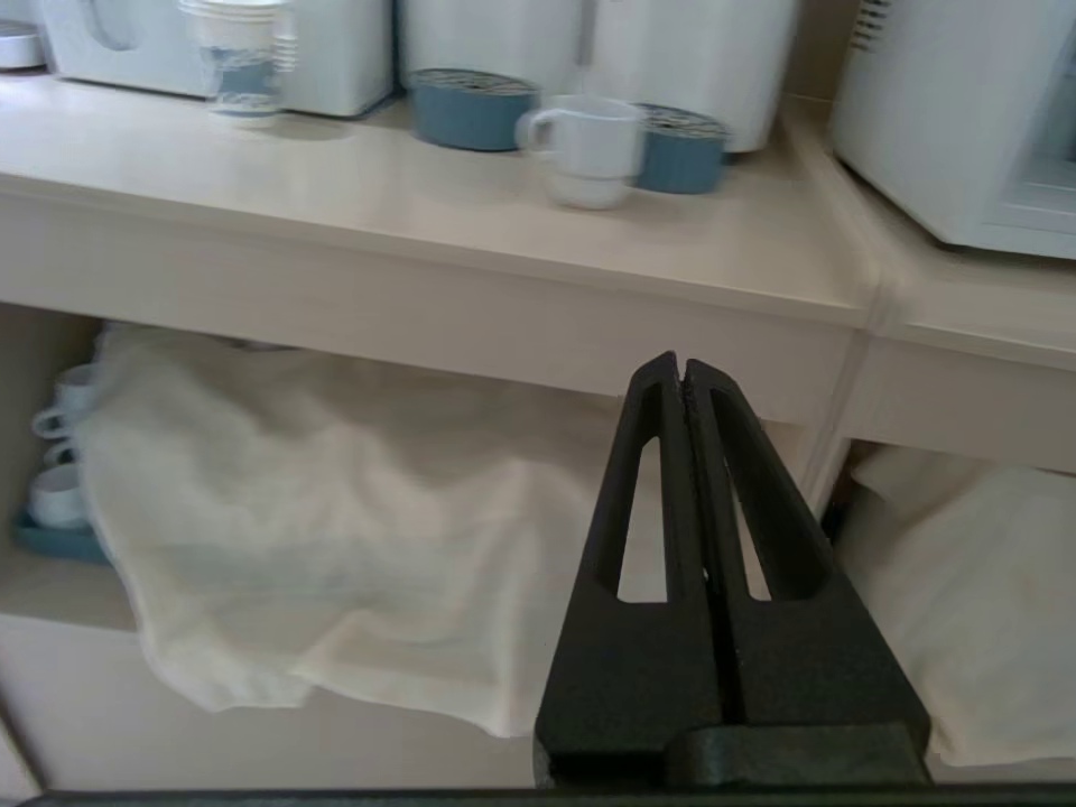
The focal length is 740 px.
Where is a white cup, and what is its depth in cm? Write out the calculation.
Pixel: (57, 500)
Edges: (48, 468), (62, 528)
Size in the image = √((62 - 48)² + (528 - 468)²) = 62 px
True size ≈ 6.9 cm
Depth = focal length · true size / size in the image = 740 · 6.9 / 62 = 82.4 cm
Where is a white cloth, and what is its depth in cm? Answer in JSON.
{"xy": [341, 500], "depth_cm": 76.0}
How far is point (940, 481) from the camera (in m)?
0.737
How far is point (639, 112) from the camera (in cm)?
57.6
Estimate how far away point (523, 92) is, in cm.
68.2
